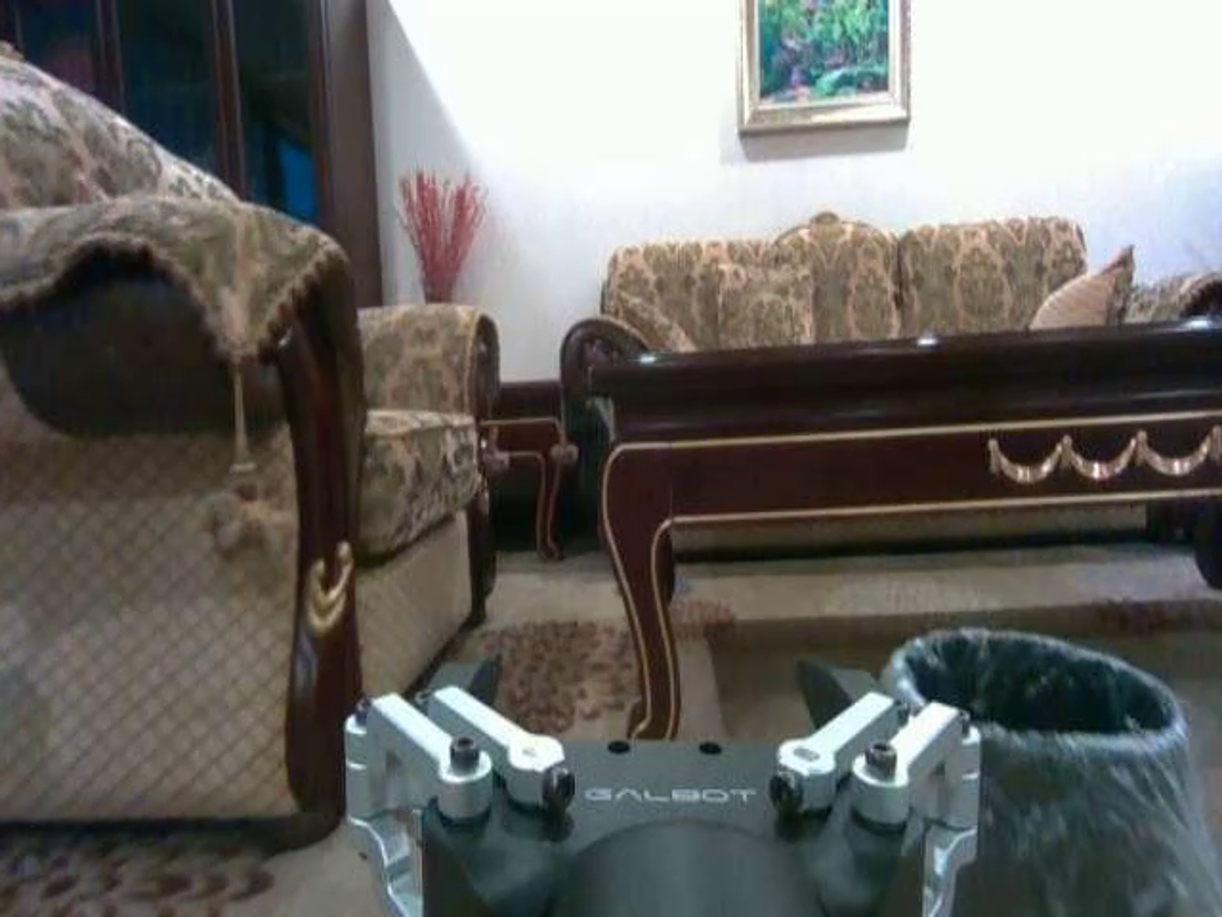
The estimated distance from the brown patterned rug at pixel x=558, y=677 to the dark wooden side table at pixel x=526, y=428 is 98.5 cm.
